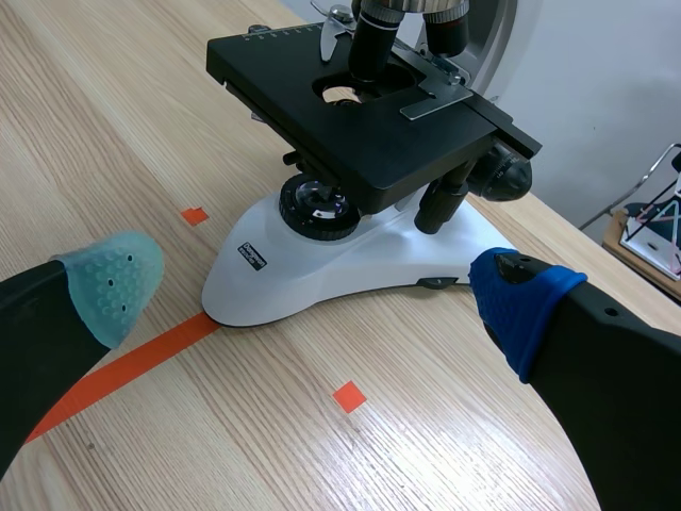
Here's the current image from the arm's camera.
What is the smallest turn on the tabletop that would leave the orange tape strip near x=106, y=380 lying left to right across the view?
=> About 43°.
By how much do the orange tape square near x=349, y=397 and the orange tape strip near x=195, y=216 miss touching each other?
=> About 19.6 cm.
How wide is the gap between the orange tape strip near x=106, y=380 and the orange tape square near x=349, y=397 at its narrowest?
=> About 10.4 cm.
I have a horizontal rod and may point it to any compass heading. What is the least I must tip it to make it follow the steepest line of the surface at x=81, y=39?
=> About 0°.
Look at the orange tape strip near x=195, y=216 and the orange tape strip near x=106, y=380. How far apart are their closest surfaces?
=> About 9.6 cm.
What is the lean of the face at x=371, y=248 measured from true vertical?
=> About 48°.
